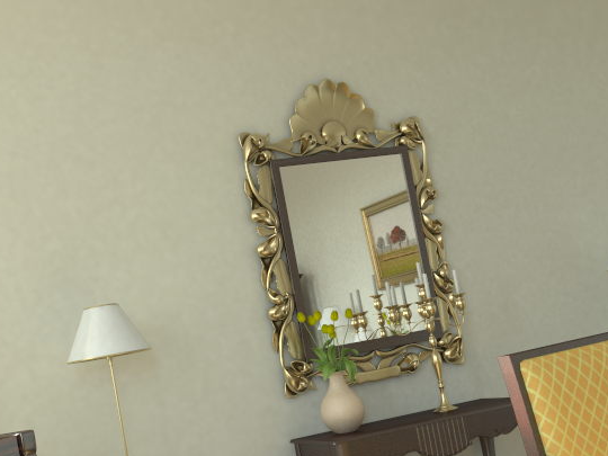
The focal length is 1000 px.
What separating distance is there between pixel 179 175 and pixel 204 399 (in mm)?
1116

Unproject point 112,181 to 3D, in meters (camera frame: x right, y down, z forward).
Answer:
(-0.93, -0.23, 4.80)

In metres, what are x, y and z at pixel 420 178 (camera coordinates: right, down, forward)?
(0.62, -0.26, 5.52)

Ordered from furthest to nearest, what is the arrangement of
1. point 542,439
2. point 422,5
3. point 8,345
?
point 422,5 → point 8,345 → point 542,439

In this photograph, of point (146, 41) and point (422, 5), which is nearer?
point (146, 41)

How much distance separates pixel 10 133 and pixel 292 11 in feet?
5.48

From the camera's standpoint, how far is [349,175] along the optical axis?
532cm

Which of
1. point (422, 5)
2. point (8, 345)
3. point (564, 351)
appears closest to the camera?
point (564, 351)

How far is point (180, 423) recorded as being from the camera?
473 cm

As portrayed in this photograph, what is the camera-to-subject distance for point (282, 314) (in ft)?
16.4

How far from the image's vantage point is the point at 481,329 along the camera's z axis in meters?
5.56

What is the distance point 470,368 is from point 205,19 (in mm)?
2323

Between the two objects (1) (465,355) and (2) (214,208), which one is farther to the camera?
(1) (465,355)

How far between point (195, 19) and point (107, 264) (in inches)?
53.5

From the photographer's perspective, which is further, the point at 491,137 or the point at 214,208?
the point at 491,137

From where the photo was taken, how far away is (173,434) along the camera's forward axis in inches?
185

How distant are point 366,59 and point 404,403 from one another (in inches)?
73.4

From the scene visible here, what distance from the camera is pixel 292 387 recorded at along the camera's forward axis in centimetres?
495

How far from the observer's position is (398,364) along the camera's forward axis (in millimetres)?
5284

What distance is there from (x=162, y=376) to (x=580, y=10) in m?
3.40

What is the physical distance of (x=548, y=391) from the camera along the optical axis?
10.3ft

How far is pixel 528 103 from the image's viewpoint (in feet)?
19.6

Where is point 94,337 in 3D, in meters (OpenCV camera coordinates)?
(-0.90, 0.47, 4.20)
